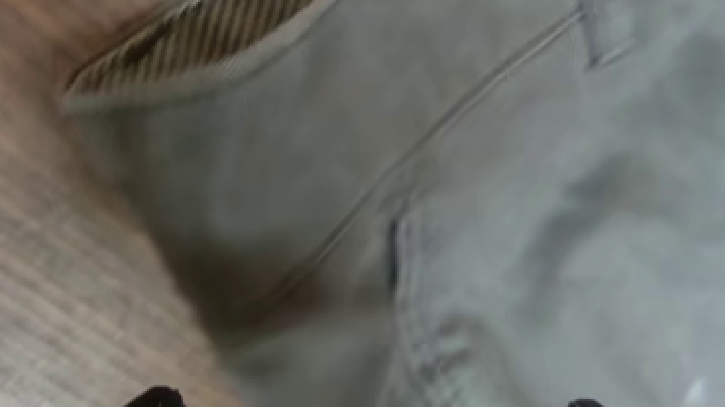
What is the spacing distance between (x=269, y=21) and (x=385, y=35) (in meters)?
0.02

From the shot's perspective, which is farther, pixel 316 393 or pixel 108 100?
pixel 316 393

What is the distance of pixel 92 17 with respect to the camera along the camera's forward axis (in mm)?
119

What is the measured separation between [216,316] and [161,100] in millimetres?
46

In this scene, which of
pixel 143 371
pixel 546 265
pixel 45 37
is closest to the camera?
pixel 45 37

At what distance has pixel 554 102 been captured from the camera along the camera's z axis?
152mm

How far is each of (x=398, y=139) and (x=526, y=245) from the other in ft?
0.14

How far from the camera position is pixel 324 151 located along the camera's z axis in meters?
0.14

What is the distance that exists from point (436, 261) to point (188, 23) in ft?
0.24

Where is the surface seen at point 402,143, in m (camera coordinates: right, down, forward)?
(0.009, -0.013, 0.141)

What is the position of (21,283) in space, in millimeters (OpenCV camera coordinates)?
(-65, 15, 127)

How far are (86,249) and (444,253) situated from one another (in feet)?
0.25

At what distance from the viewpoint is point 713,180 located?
17.3cm

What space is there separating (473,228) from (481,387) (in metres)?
0.04

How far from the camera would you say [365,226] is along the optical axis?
142 millimetres

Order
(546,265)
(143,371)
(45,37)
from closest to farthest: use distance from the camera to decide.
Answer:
(45,37) → (143,371) → (546,265)

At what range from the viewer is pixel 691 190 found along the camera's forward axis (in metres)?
0.17

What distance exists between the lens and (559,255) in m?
0.16

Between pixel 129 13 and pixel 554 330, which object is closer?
pixel 129 13

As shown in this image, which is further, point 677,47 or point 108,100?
point 677,47

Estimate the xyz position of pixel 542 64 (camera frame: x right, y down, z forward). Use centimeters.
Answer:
(4.1, -3.2, 14.8)

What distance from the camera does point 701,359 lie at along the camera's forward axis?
0.620 ft

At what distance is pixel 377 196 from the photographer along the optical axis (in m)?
0.14
